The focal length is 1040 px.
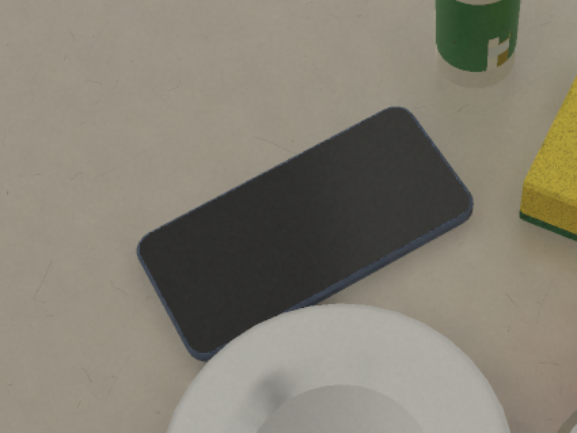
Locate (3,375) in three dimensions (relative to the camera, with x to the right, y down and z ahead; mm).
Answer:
(-139, 78, 514)

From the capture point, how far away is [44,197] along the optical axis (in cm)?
56.1

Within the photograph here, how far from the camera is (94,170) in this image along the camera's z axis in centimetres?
56.5

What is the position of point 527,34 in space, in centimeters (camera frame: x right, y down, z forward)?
(13.1, -10.0, 57.0)

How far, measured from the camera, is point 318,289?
0.504m

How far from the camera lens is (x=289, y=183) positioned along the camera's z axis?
0.535 m

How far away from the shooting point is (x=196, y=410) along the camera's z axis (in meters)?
0.473

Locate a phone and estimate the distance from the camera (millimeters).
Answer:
(303, 230), 521 millimeters

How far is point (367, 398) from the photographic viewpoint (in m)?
0.479

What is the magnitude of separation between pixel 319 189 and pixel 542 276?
4.72 inches

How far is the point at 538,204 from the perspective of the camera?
0.495 metres

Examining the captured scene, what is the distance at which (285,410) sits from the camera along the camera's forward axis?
0.482 meters
